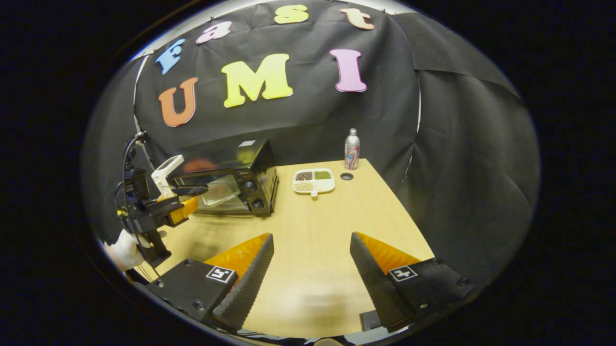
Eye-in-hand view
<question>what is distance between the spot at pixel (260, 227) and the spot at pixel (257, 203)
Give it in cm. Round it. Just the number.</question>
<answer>8</answer>
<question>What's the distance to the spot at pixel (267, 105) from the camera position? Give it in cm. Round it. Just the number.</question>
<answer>64</answer>
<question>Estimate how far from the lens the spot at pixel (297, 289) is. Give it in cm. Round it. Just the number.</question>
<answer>24</answer>
